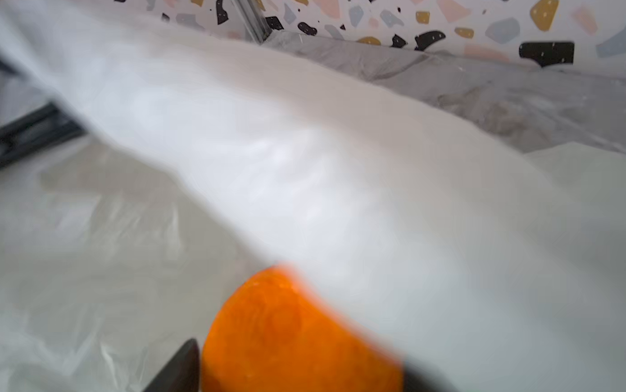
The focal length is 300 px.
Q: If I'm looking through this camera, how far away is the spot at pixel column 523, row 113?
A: 353 millimetres
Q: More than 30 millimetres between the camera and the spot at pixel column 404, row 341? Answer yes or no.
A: yes
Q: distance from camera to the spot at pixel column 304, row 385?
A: 72 millimetres
